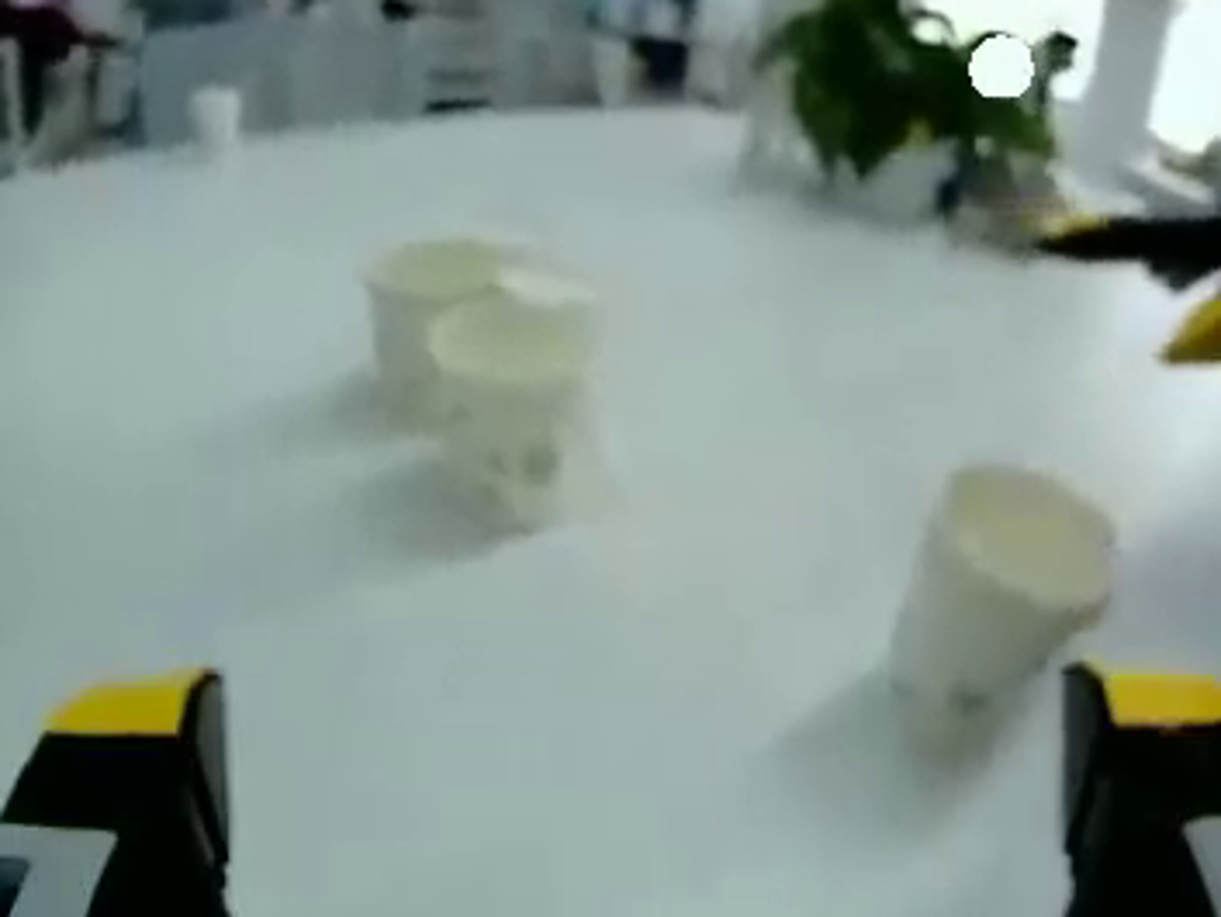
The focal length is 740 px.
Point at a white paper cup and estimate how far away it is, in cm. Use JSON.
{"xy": [506, 351], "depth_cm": 30.6}
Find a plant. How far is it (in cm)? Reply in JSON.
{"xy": [883, 67], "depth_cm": 73.6}
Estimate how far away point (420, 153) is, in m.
0.895
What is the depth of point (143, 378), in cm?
38.3
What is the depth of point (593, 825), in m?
0.201
